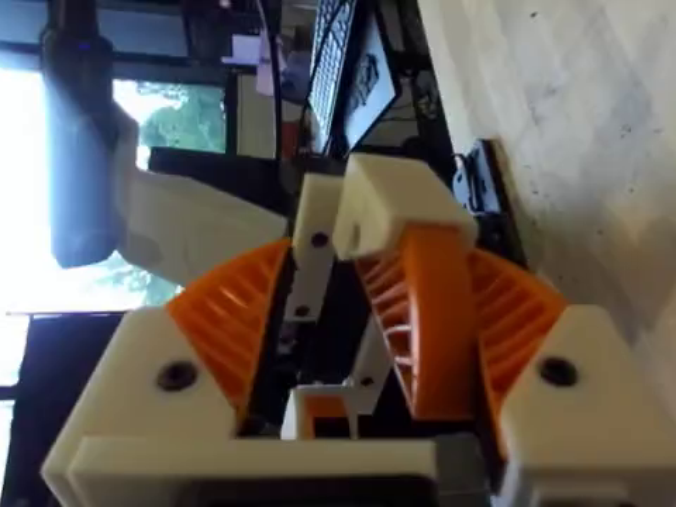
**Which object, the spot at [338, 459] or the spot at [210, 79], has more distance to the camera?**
The spot at [210, 79].

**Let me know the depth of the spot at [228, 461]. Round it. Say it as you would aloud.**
Eleven centimetres.

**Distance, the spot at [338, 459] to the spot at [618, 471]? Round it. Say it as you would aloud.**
Six centimetres.

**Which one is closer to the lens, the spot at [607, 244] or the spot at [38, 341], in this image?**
The spot at [607, 244].

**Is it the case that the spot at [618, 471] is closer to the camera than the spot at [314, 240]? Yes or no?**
Yes.

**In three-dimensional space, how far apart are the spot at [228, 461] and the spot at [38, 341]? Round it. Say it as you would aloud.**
Two hundred three centimetres.

